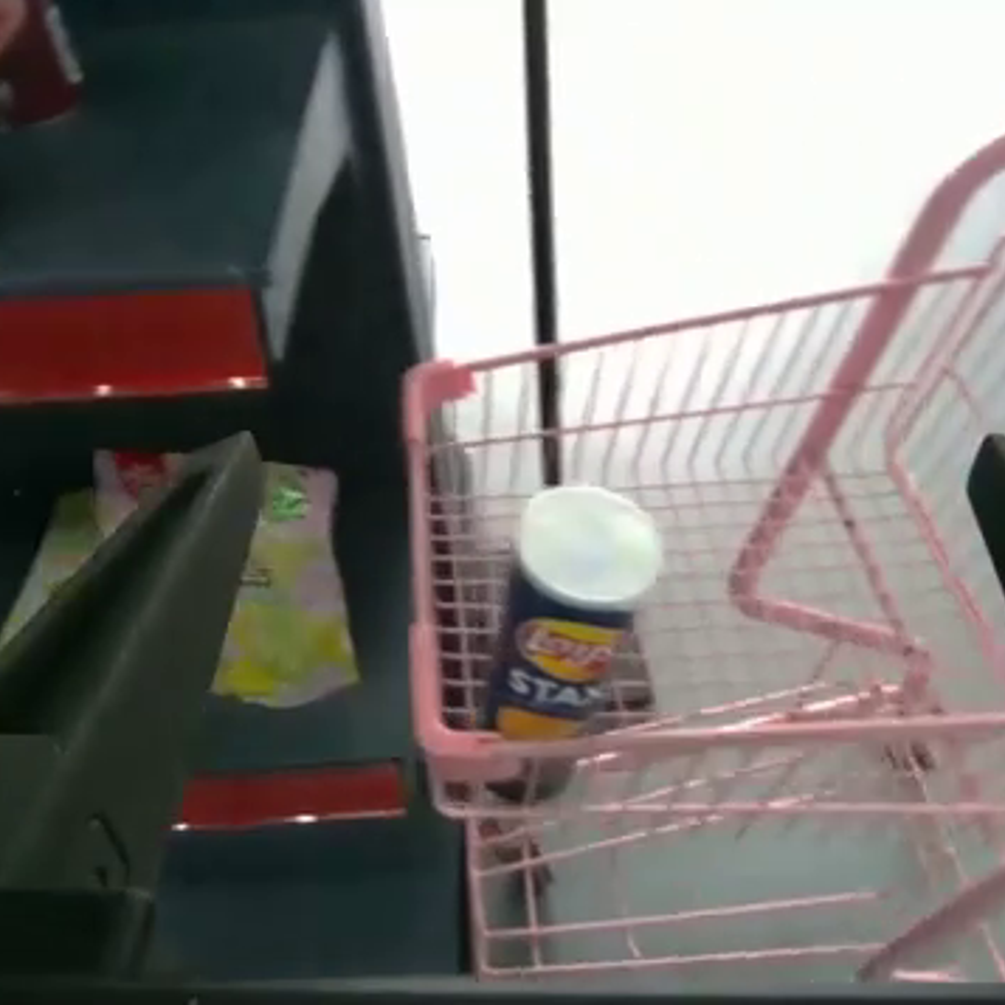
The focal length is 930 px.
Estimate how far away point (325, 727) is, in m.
0.702
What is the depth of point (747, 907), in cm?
106.1
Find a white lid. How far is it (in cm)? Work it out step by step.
Pixel: (589, 541)
Endpoints: (518, 523), (660, 571)
Size in the image = sqrt((660 - 518)^2 + (571 - 523)^2) = 150 px
Physical size ≈ 6.8 cm
Distance from the camera = focal length * physical size / size in the image = 930 * 6.8 / 150 = 42.2 cm
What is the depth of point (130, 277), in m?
0.372
